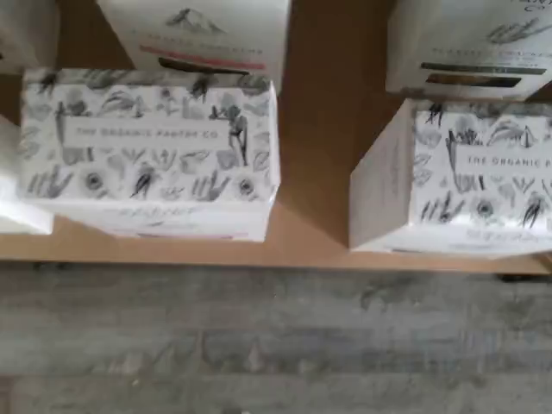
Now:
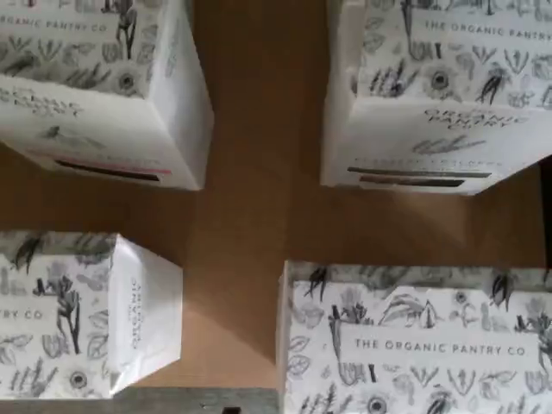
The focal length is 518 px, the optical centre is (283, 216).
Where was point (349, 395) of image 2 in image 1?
[463, 200]
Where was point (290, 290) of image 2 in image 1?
[412, 119]
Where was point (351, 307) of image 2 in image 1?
[464, 131]
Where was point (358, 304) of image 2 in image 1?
[469, 129]
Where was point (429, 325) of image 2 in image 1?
[527, 145]
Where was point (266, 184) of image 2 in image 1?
[338, 89]
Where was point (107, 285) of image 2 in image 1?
[267, 112]
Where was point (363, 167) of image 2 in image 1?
[435, 62]
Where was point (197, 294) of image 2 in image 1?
hidden
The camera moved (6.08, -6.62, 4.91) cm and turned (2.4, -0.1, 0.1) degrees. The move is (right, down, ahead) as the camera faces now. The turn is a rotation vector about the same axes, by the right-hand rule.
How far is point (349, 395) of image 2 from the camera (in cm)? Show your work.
Match in image 1: (463, 200)
Lens distortion: small
Corrected for the turn = (463, 200) rotated by (-2.4, 0.1, -0.1) degrees = (464, 221)
Shift in y = 221 - 395 = -174 px
Pixels from centre = 221 - 216 = 5 px
Depth = (focal length × move down - pixels from centre × move ahead) / shift = (518 × (-6.62) - 5 × 4.91) / (-174) = (-3429.16 - 24.55) / (-174) = -3453.71 / (-174) = 19.8 cm
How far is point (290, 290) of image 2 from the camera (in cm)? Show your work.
Match in image 1: (412, 119)
Lens distortion: small
Corrected for the turn = (412, 119) rotated by (-2.4, 0.1, -0.1) degrees = (412, 141)
Shift in y = 141 - 290 = -149 px
Pixels from centre = 141 - 216 = -75 px
Depth = (focal length × move down - pixels from centre × move ahead) / shift = (518 × (-6.62) - (-75) × 4.91) / (-149) = (-3429.16 - (-368.25)) / (-149) = -3060.91 / (-149) = 20.5 cm
